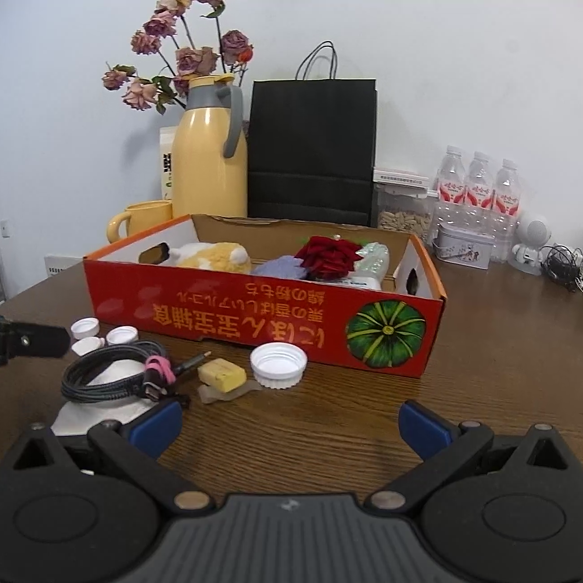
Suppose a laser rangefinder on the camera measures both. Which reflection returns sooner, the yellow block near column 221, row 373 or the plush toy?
the yellow block
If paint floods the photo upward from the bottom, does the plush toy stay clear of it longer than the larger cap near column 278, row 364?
yes
